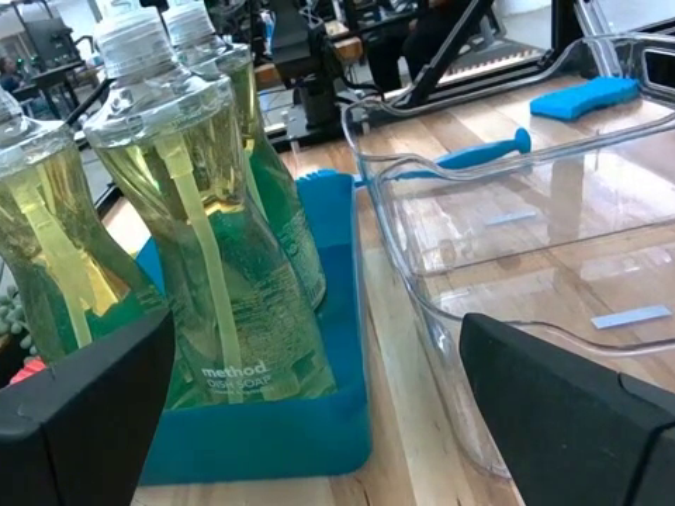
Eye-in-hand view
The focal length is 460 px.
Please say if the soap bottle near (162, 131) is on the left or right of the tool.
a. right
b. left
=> b. left
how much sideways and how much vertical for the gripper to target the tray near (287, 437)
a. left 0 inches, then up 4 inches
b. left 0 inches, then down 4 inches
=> b. left 0 inches, then down 4 inches
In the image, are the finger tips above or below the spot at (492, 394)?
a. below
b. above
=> b. above
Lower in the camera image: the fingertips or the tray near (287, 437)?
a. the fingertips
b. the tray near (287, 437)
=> b. the tray near (287, 437)
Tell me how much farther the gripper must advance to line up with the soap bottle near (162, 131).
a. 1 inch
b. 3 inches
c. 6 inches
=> b. 3 inches
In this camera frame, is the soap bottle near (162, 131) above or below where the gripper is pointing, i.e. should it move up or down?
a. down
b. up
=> b. up
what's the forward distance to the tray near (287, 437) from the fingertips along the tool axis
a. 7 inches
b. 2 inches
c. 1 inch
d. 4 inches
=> d. 4 inches
